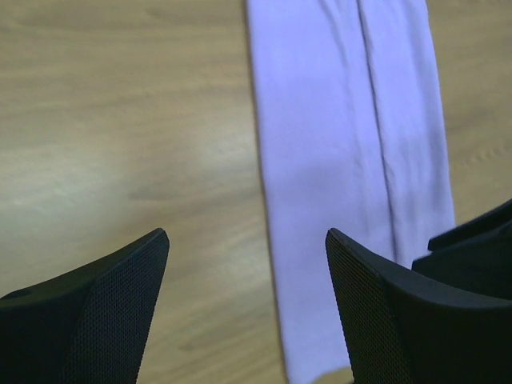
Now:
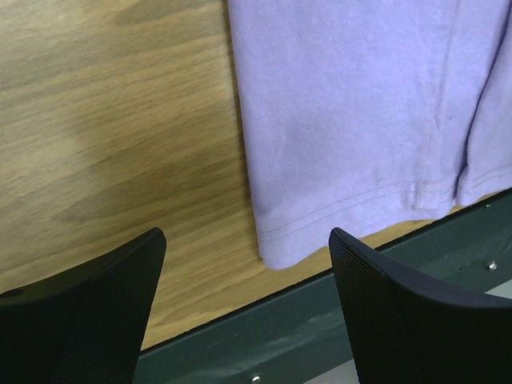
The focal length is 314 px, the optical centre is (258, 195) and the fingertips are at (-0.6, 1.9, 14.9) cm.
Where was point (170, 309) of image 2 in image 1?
out of view
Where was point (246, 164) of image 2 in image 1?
[278, 308]
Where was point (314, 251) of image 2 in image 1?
[321, 373]
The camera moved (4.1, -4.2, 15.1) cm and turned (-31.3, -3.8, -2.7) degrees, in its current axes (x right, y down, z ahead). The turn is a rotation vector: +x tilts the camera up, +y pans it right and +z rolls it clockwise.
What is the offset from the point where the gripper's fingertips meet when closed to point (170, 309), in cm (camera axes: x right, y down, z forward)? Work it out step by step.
Same point in image 1: out of view, so can't triangulate
Estimated depth: about 19.6 cm
Right of the camera = (x - centre x) * depth / focal length = (170 - 258) * 19.6 / 314 = -5.5 cm
Down from the camera = (y - centre y) * depth / focal length = (309 - 195) * 19.6 / 314 = 7.1 cm
From the fingertips = (right, down, depth) - fingertips = (-5.5, 7.1, 19.6) - (-0.6, 1.9, 14.9) = (-4.9, 5.2, 4.7) cm
Would closing now pinch that exact spot? no
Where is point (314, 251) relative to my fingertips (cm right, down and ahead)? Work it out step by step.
Same point in image 1: (321, 373)
Lens distortion: small
Corrected for the turn = (321, 373) rotated by (31.3, 3.8, 2.7) degrees = (330, 189)
Disparity in y = 189 - 251 = -62 px
Pixels from centre = 189 - 195 = -6 px
Depth = (focal length * move down - pixels from centre * move ahead) / disparity = (314 * (-4.2) - (-6) * 15.1) / (-62) = (-1318.8 - (-90.6)) / (-62) = -1228.2 / (-62) = 19.8 cm
Right of the camera = (x - centre x) * depth / focal length = (314 - 258) * 19.8 / 314 = 3.5 cm
Down from the camera = (y - centre y) * depth / focal length = (251 - 195) * 19.8 / 314 = 3.5 cm
From the fingertips = (right, down, depth) - fingertips = (3.5, 3.5, 19.8) - (-0.6, 1.9, 14.9) = (4.1, 1.6, 4.9) cm
Would closing now pinch that exact spot? no
